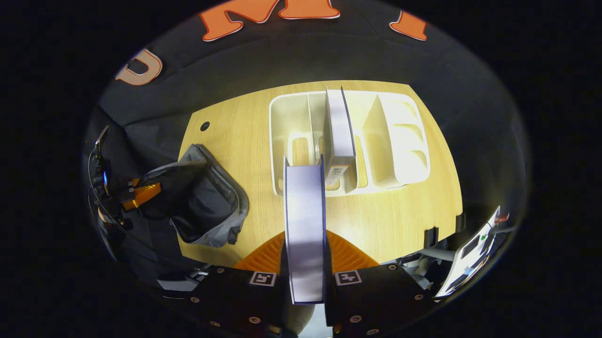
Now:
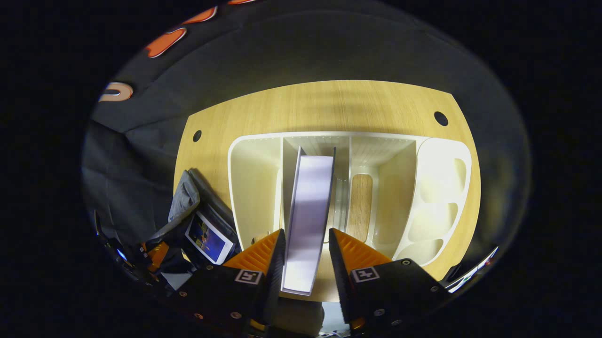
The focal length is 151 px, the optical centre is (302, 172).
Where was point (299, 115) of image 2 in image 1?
hidden
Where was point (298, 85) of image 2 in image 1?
[295, 85]
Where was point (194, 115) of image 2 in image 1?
[198, 111]
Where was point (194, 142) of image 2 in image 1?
[202, 131]
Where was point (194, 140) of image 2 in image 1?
[202, 129]
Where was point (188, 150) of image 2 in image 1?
[195, 137]
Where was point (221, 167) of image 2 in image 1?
[233, 143]
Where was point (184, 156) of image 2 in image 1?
[190, 142]
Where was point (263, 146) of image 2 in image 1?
[287, 105]
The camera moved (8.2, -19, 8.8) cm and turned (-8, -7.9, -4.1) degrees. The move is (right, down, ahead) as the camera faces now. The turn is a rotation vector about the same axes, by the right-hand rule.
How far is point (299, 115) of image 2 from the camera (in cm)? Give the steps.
In image 1: hidden, so can't triangulate
Depth by eye ~ 36.0 cm
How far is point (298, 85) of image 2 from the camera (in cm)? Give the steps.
In image 1: (295, 85)
Lens distortion: too large to triangulate
Depth by eye ~ 37.6 cm
